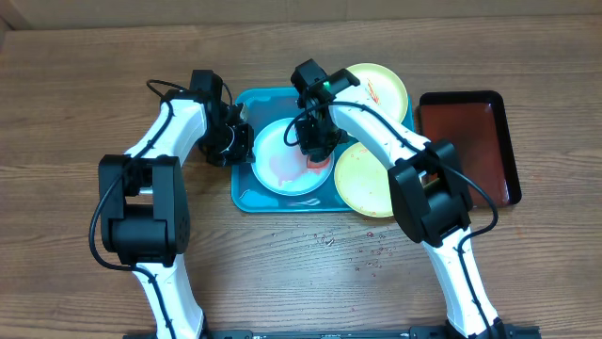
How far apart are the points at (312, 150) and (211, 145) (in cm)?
19.6
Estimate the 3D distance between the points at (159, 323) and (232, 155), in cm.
33.7
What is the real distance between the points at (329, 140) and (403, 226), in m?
0.28
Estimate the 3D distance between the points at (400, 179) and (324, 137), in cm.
30.2
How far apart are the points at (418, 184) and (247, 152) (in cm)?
38.3
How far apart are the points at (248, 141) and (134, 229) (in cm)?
35.9
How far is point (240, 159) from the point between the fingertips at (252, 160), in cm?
8.6
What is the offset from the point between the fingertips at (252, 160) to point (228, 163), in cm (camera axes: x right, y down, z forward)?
-4.1, 0.7, -7.7
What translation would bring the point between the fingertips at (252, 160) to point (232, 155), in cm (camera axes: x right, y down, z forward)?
-2.8, -0.7, -10.0
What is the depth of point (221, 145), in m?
0.81
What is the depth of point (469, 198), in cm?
58.0
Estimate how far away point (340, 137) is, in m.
0.87
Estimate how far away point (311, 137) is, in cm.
85.1
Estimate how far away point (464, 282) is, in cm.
62.4
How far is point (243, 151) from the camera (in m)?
0.84
